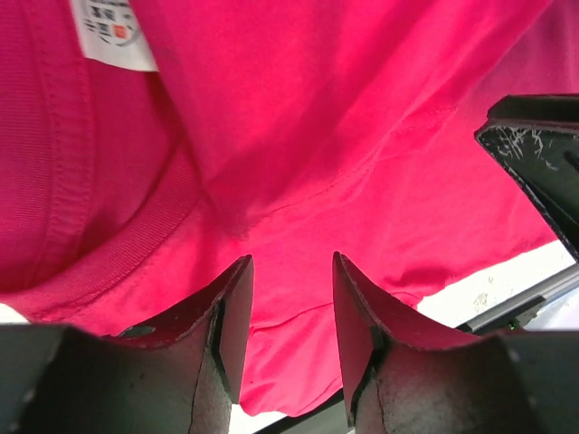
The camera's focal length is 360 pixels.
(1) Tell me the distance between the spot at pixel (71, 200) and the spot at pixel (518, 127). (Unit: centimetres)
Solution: 18.1 centimeters.
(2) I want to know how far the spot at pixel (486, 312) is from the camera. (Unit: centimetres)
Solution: 46.7 centimeters.
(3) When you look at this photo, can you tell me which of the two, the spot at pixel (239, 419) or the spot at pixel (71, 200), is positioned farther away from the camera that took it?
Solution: The spot at pixel (239, 419).
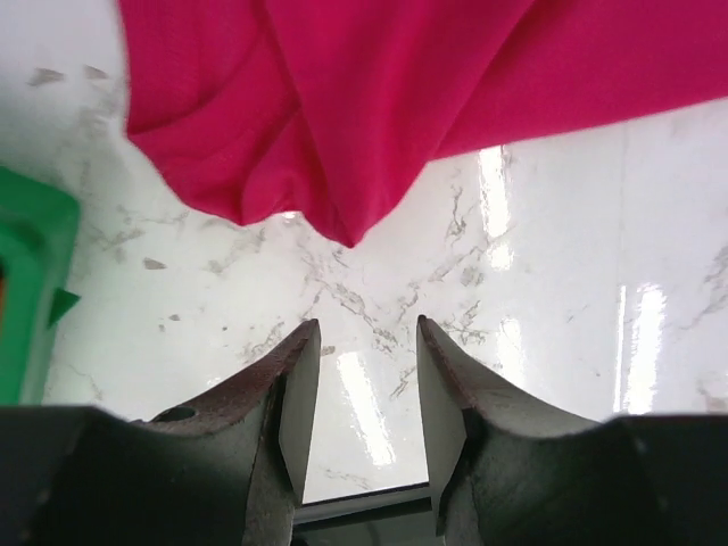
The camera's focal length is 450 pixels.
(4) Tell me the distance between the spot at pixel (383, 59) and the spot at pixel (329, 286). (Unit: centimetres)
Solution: 11.5 centimeters.
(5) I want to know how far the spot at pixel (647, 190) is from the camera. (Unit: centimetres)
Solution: 21.7 centimeters.
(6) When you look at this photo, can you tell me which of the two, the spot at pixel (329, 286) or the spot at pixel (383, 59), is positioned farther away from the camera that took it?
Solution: The spot at pixel (329, 286).
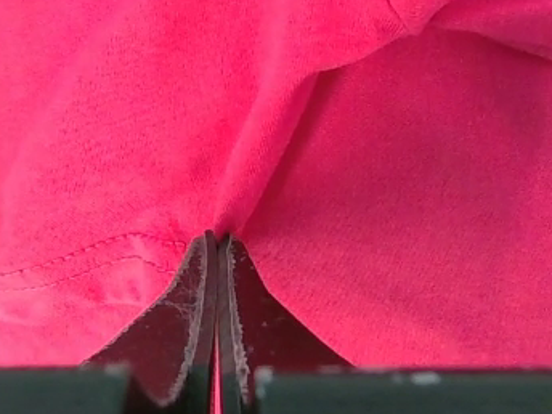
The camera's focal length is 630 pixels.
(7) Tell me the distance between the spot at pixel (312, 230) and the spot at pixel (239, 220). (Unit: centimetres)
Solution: 1.7 centimeters.
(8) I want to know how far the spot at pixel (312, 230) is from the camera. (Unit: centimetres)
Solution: 14.9 centimeters.
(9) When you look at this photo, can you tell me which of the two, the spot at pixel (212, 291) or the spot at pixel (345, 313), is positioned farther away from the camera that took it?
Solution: The spot at pixel (345, 313).
